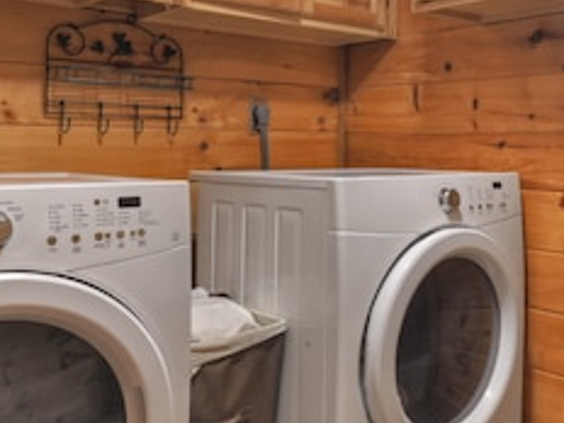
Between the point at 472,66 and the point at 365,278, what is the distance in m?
0.90

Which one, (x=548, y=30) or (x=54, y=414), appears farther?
(x=548, y=30)

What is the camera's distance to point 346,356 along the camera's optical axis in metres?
1.61

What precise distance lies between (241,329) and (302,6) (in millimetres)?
980

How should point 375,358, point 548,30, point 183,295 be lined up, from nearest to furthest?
point 183,295 → point 375,358 → point 548,30

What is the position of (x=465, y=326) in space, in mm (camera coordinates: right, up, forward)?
(492, -303, 1877)

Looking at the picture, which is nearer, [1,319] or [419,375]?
[1,319]

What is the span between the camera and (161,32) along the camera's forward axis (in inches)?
87.9

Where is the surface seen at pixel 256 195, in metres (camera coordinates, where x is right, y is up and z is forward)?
(-0.05, 0.05, 1.84)

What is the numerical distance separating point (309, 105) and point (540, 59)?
35.1 inches

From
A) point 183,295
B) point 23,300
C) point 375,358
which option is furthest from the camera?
point 375,358

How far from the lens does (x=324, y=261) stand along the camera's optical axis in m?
1.61

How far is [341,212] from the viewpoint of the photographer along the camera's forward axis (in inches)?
61.9

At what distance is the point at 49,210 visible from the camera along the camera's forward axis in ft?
3.92

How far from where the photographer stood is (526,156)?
1983 millimetres

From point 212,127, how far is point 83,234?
3.82 ft

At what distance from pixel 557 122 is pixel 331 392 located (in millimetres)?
950

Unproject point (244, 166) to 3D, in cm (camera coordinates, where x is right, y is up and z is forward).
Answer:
(-11, 16, 242)

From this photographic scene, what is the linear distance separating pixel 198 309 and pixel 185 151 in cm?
65

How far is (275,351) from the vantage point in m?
1.76

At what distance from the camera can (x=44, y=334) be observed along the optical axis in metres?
1.25

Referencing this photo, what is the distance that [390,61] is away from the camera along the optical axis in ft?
7.90

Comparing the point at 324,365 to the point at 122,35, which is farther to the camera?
the point at 122,35
